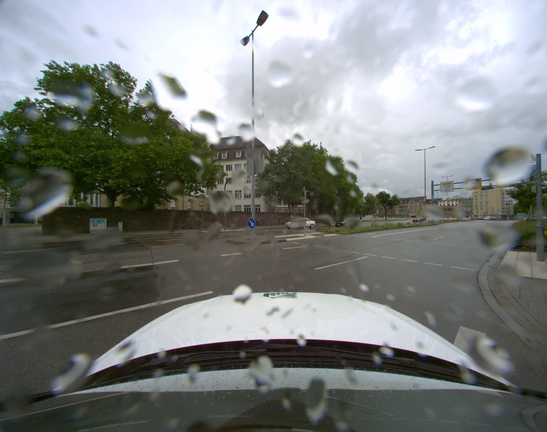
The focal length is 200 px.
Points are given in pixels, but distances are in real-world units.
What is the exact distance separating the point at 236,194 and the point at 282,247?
41.9 meters

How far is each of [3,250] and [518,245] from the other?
900 inches

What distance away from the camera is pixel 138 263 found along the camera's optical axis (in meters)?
6.13

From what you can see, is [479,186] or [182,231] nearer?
[182,231]

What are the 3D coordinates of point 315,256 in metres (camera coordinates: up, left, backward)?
(-1.52, -1.39, -7.48)

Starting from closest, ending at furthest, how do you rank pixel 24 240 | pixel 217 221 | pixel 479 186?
pixel 24 240 < pixel 217 221 < pixel 479 186

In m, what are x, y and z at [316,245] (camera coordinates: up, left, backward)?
(-1.52, -1.98, -10.36)

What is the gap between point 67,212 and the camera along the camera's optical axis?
17.7 metres

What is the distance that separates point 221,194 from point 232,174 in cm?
770

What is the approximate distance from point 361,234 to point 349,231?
0.90 meters

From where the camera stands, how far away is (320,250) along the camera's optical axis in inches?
347

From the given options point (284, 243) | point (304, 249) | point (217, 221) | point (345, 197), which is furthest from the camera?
point (345, 197)

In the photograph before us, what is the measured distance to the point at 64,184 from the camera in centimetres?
2143

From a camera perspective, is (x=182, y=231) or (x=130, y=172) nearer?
(x=130, y=172)

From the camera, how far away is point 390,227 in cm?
2176

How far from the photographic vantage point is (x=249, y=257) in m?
7.13

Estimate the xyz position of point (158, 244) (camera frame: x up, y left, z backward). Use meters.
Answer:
(-1.43, 5.75, -9.88)

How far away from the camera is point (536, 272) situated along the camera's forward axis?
17.4 feet

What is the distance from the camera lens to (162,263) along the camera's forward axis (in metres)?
6.26

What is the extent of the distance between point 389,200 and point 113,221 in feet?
265

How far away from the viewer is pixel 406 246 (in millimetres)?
10044

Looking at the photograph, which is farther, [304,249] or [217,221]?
[217,221]

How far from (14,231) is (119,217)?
8.46m
